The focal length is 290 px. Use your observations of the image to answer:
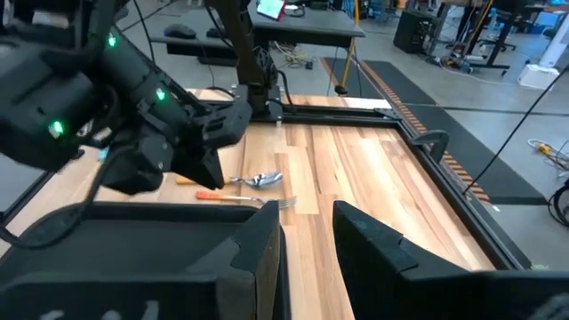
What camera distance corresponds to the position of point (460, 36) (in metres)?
4.285

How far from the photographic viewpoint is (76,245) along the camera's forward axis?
1.289 ft

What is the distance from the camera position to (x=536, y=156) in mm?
2383

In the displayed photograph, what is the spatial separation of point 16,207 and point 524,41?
22.577 feet

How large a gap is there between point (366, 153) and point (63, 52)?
56.9 cm

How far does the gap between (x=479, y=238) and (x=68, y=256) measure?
2.010ft

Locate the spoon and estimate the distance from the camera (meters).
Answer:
(258, 180), 0.526 meters

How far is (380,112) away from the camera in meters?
0.793

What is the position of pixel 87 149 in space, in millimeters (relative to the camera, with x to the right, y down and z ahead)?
(-392, -26, 573)

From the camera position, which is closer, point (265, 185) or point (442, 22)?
point (265, 185)

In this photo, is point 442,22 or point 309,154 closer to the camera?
point 309,154

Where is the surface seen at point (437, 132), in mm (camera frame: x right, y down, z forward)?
(359, -71, 661)

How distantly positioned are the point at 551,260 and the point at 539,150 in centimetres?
139.6

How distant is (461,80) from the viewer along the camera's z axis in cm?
376.1

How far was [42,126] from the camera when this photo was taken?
0.196 m

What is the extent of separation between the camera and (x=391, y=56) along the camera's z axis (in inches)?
173.08

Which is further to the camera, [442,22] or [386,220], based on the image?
[442,22]

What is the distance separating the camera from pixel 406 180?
58.5 centimetres
